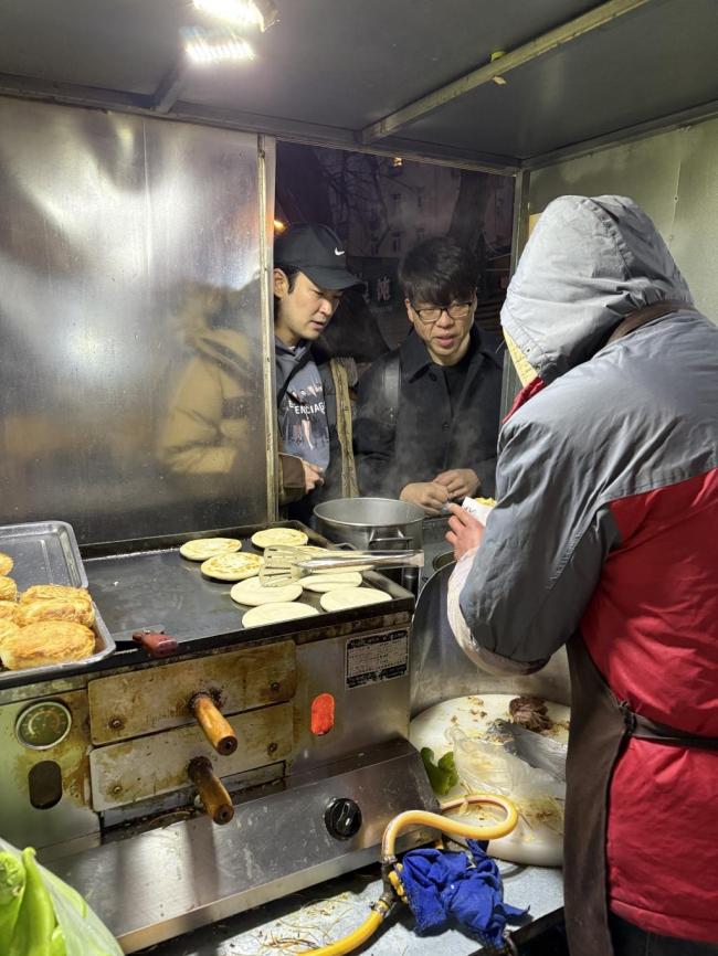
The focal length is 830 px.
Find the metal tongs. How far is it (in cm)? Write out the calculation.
Pixel: (331, 561)
Edges: (260, 569), (423, 556)
Size in the image = sqrt((423 - 260)^2 + (569 - 556)^2) = 164 px
Actual size ≈ 29.8 cm
Depth = focal length * actual size / size in the image = 830 * 29.8 / 164 = 150.8 cm
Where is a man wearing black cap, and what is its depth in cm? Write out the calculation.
Pixel: (309, 369)
Edges: (305, 223), (309, 519)
Size in the image = sqrt((309 - 305)^2 + (519 - 223)^2) = 296 px
Actual size ≈ 78.4 cm
Depth = focal length * actual size / size in the image = 830 * 78.4 / 296 = 219.8 cm
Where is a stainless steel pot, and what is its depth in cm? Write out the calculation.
Pixel: (371, 523)
Edges: (315, 516), (421, 529)
Size in the image = sqrt((421 - 315)^2 + (529 - 516)^2) = 107 px
Actual size ≈ 22.2 cm
Depth = focal length * actual size / size in the image = 830 * 22.2 / 107 = 172.2 cm
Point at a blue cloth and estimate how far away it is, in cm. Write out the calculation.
Pixel: (457, 892)
Edges: (402, 862), (516, 920)
Size in the image = sqrt((516 - 402)^2 + (920 - 862)^2) = 128 px
Actual size ≈ 19.0 cm
Depth = focal length * actual size / size in the image = 830 * 19.0 / 128 = 123.2 cm
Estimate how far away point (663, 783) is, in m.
1.088
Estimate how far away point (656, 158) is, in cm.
184.6
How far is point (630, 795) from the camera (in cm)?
111.9
